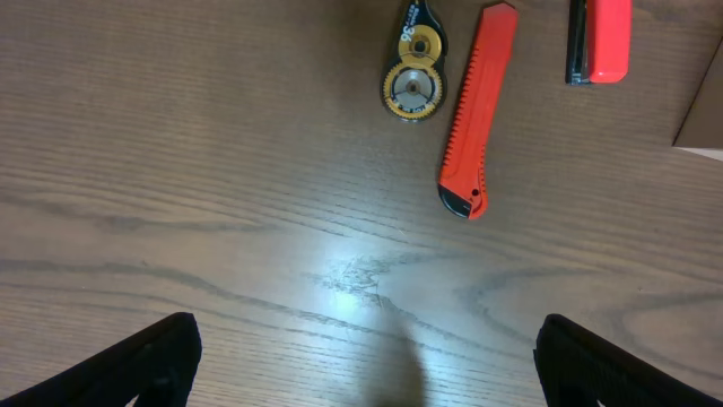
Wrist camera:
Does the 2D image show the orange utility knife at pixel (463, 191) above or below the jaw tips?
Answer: above
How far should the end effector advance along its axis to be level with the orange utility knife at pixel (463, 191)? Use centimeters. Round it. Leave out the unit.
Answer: 17
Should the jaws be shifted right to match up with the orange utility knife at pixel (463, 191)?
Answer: yes
